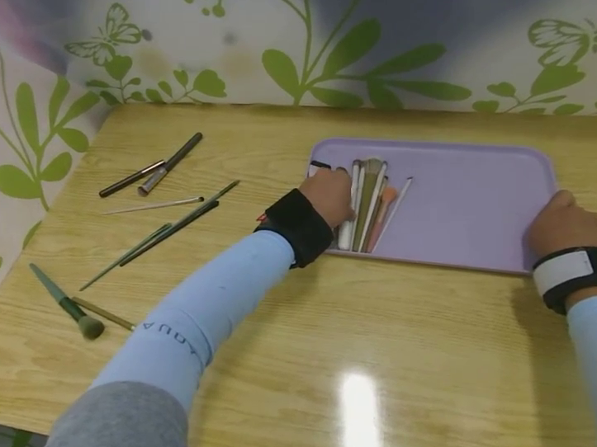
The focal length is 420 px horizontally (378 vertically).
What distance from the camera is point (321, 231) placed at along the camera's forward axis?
0.407 meters

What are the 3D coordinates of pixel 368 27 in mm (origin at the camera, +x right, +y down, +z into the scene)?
(80, -258, 524)

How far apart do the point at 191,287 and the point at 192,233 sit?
245mm

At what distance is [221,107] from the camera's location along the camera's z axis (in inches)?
28.49

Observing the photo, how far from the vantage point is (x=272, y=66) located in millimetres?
601

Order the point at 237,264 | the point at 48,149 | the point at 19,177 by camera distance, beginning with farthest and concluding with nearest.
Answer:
the point at 48,149 > the point at 19,177 > the point at 237,264

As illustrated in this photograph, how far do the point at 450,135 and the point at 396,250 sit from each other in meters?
0.248

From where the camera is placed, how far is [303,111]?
28.08 inches

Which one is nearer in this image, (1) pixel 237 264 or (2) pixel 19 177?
(1) pixel 237 264

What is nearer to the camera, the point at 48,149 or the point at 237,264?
the point at 237,264

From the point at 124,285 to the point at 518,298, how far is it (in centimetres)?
45.2

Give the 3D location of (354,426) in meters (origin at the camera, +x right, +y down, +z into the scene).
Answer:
(0.052, 0.215, 0.395)

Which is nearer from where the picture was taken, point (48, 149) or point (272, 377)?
point (272, 377)

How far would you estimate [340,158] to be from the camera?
61.5 cm

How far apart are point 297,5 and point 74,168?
42.2 cm

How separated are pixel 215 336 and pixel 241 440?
14.9cm

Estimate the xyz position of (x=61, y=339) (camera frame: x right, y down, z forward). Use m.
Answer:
(-0.279, 0.152, 0.450)

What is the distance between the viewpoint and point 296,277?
0.505 metres

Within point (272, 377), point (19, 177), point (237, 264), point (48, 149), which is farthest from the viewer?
point (48, 149)

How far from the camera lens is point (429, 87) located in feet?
1.925

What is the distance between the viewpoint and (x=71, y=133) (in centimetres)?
61.6

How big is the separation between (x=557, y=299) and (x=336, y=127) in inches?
15.92

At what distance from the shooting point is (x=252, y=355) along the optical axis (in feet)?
1.437
